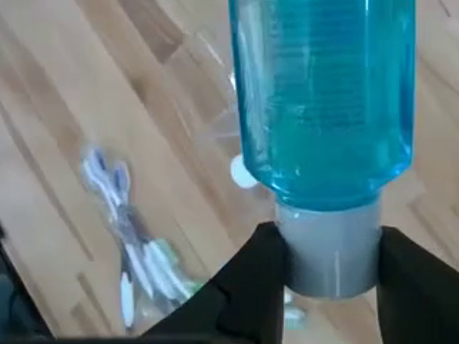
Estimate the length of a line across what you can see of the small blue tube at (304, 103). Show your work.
Actual span ≈ 3.5 cm
Opposite edges: (238, 103), (415, 103)
Apparent span = 415 - 238 = 177 px
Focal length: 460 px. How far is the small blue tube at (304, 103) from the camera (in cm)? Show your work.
Depth = focal length · actual span / apparent span = 460 · 3.5 / 177 = 9.1 cm
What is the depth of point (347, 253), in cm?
9.3
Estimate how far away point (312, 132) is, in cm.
8.6
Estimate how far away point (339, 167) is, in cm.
8.7
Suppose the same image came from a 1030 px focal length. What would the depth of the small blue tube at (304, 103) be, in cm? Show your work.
Depth = focal length · actual span / apparent span = 1030 · 3.5 / 177 = 20.4 cm
